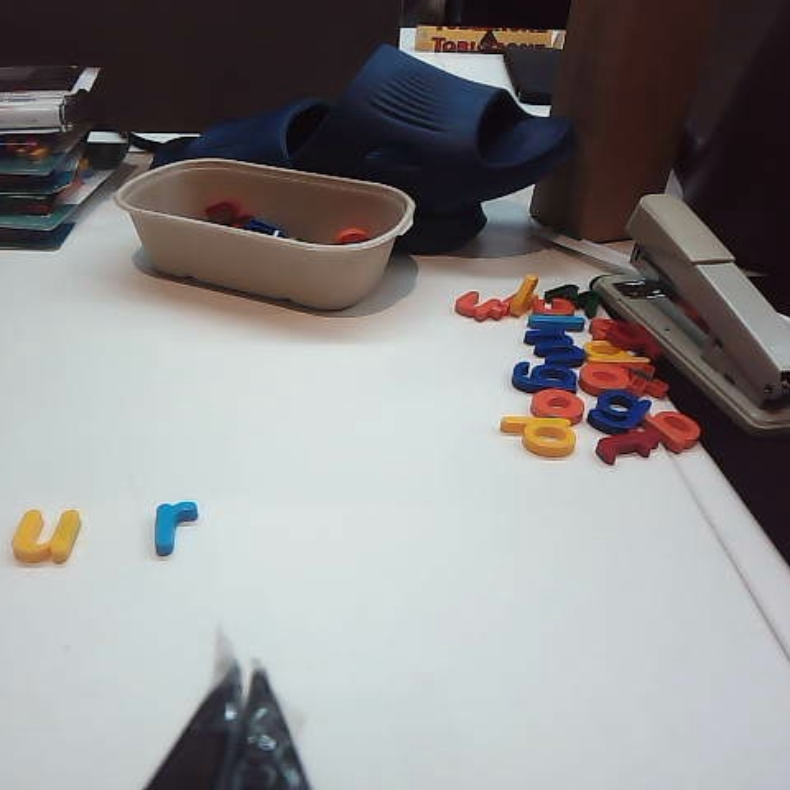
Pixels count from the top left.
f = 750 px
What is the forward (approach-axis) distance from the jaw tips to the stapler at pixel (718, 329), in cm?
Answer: 28.2 centimeters
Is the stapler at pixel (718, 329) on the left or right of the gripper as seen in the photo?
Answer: Right
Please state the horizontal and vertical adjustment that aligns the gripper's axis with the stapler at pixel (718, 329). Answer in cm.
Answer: Right by 20.8 centimeters, then down by 9.0 centimeters
